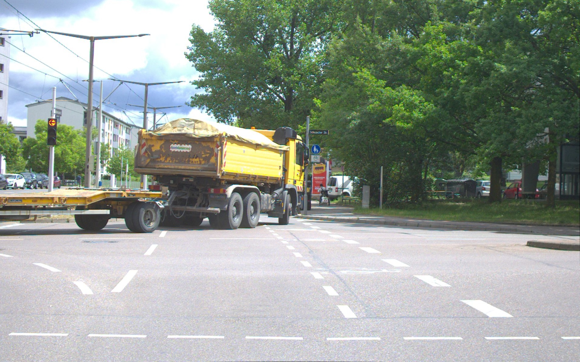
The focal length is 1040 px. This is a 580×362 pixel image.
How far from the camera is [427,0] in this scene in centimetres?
4784

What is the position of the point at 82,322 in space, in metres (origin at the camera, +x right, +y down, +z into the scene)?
(-1.99, 1.40, 10.03)

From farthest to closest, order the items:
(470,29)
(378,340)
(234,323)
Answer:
(470,29) → (234,323) → (378,340)

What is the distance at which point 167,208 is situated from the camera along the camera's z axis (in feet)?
94.1

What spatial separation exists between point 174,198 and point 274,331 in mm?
18585

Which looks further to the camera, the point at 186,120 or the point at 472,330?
the point at 186,120

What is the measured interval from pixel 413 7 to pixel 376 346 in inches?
1639

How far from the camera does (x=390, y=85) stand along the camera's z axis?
42.7 meters

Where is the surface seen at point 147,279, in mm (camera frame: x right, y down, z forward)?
(-1922, 1387, 14120)

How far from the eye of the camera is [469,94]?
40526 mm

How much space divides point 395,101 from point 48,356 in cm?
3496

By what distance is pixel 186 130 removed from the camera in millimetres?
28489

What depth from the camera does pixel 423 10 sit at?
49.0 metres

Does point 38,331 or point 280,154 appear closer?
point 38,331

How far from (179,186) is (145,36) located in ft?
109

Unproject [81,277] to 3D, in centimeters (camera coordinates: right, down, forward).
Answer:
(-283, 136, 1416)

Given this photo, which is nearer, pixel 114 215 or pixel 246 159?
pixel 114 215

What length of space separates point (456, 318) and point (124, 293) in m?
4.05

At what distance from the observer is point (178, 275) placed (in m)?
14.7

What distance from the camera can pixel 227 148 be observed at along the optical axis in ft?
91.7

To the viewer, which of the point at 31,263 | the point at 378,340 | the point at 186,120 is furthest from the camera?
the point at 186,120

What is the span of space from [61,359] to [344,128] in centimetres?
4041

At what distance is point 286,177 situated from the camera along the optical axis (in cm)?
3221
